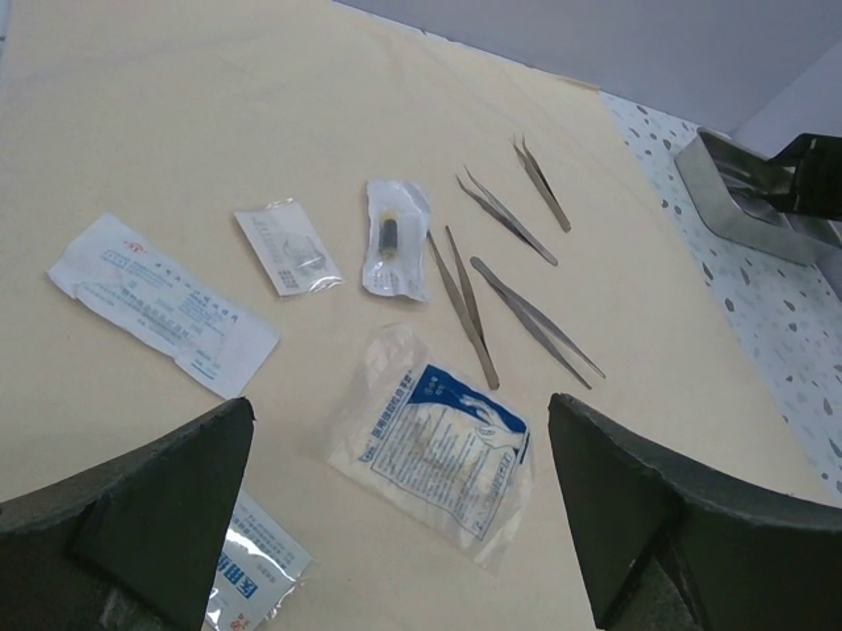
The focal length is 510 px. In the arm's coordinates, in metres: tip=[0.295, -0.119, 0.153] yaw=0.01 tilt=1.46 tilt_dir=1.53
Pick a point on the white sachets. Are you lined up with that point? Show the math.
White sachets: at (441, 441)
Spot straight below the gripper: (295, 514)
Offset right in the image ≈ 0.078 m
Offset up in the image ≈ 0.048 m
Image right, in the arm's axes = (cos(yaw), sin(yaw)) = (cos(0.01), sin(0.01)) = (1.000, 0.010)
Image up, in the arm's axes = (-sin(yaw), cos(yaw)) = (-0.010, 1.000)
Move = offset right × image right + offset up × image up = 0.078 × (1.000, 0.010) + 0.048 × (-0.010, 1.000) = (0.078, 0.049) m
Target = tip + move = (0.295, -0.119) + (0.078, 0.049) = (0.373, -0.070) m
Distance to move = √(0.078² + 0.049²) = 0.092 m
Lined up (within 0.02 m)? 0.092 ≥ 0.02, so no
